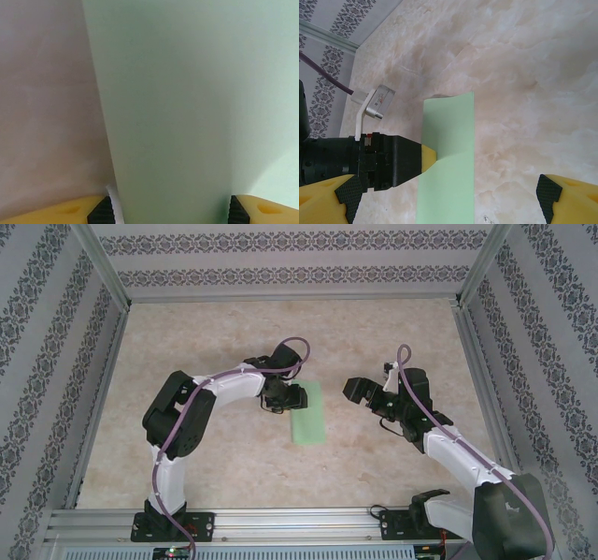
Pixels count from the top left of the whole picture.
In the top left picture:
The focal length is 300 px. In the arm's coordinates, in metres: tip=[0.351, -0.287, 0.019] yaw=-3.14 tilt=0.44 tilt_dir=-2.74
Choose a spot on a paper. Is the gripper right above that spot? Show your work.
Paper: at (216, 66)
Where the gripper would land: (164, 201)
Error right in the image ~ 0.017 m
Error up in the image ~ 0.044 m
Image right, in the arm's axes = (cos(yaw), sin(yaw)) = (cos(-3.14), sin(-3.14)) = (-1.000, -0.002)
Image up, in the arm's axes = (-sin(yaw), cos(yaw)) = (0.002, -1.000)
Move = error right * image right + error up * image up = 0.017 * (-1.000, -0.002) + 0.044 * (0.002, -1.000) = (-0.017, -0.044) m
Target = tip + move = (0.351, -0.287) + (-0.017, -0.044) = (0.334, -0.331) m
Length of the move = sqrt((-0.017)**2 + (-0.044)**2) = 0.047 m
Lined up (within 0.02 m)? 0.047 >= 0.02, so no
